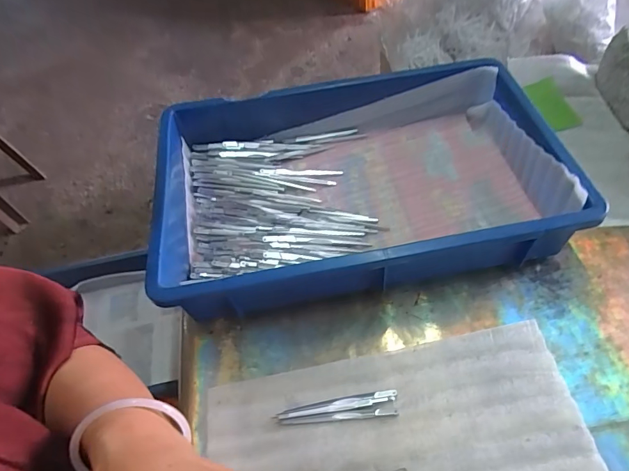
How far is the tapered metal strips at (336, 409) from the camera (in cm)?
37.1
